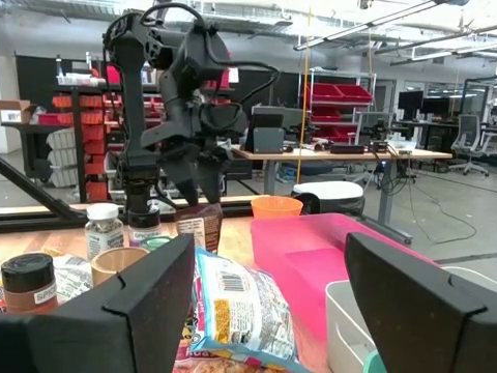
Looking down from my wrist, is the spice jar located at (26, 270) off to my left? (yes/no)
Yes
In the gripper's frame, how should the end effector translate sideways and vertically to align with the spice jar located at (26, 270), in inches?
left by 8.3, down by 5.0
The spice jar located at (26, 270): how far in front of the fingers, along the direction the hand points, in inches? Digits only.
6.7
